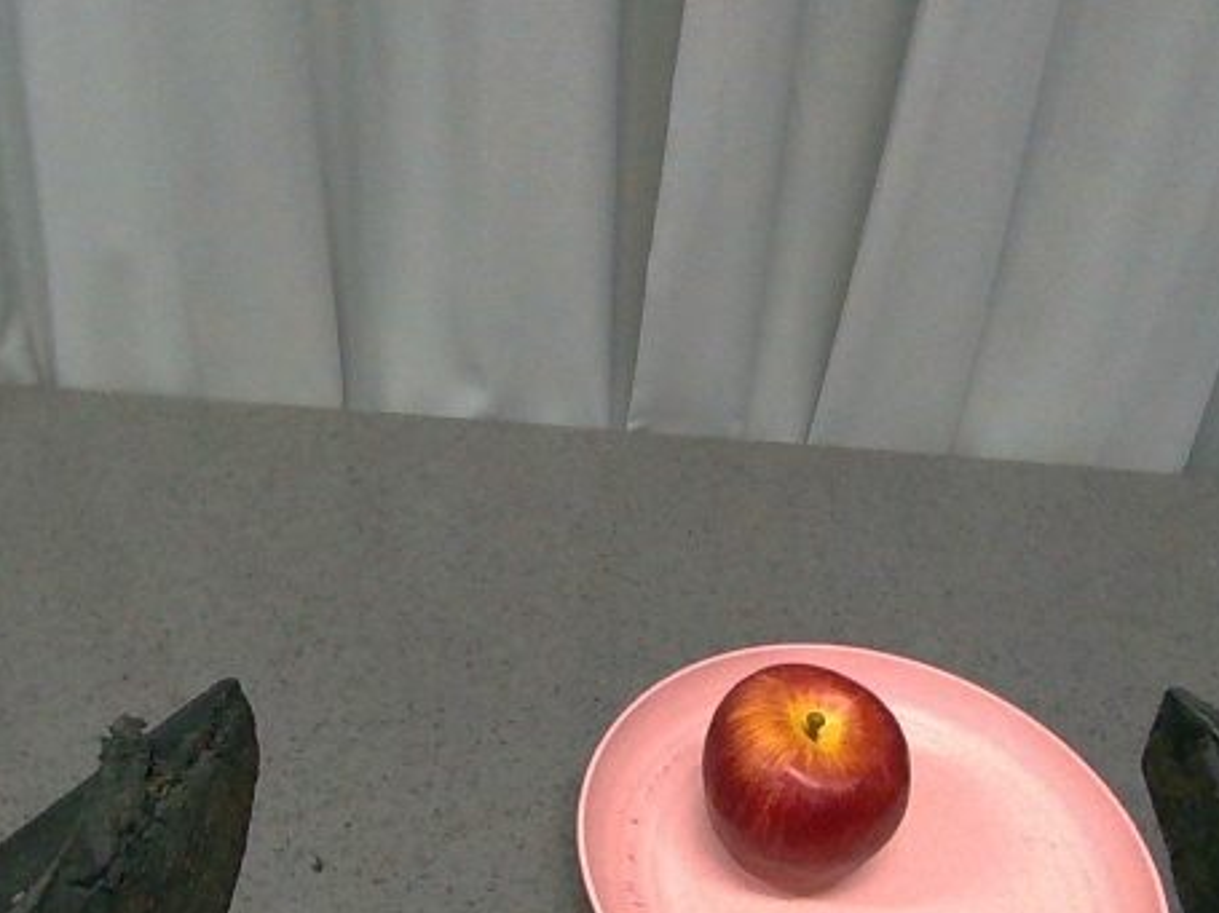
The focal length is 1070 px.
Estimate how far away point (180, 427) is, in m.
0.715
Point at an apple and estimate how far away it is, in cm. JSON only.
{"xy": [807, 775], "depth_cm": 38.7}
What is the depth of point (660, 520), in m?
0.649
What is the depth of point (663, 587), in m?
0.594
